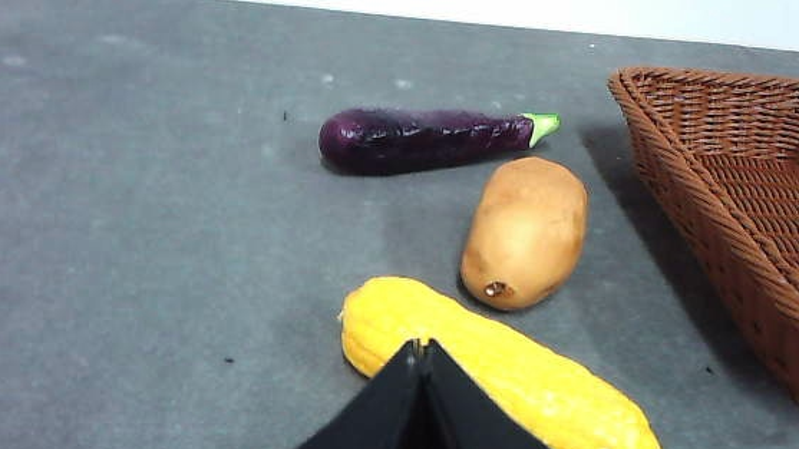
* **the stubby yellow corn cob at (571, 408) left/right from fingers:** Right by 5.3 cm
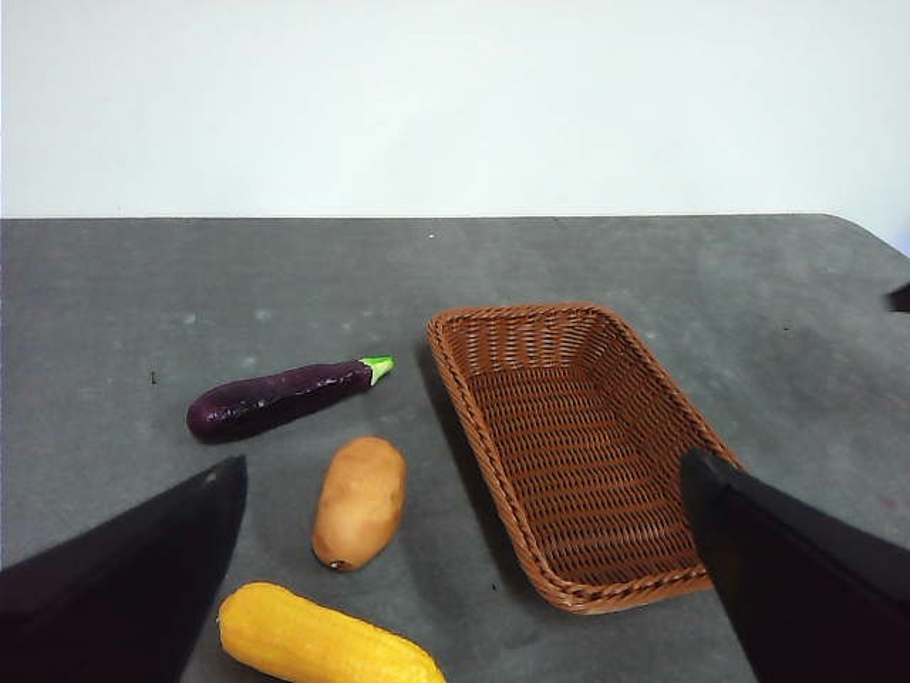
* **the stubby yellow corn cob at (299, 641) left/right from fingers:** Left by 8.9 cm
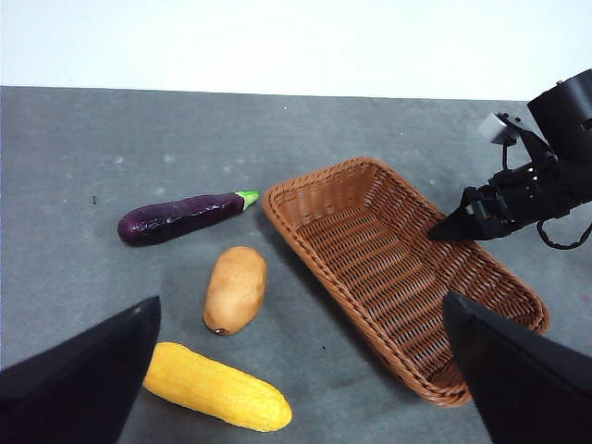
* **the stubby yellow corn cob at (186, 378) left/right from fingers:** Left by 9.3 cm
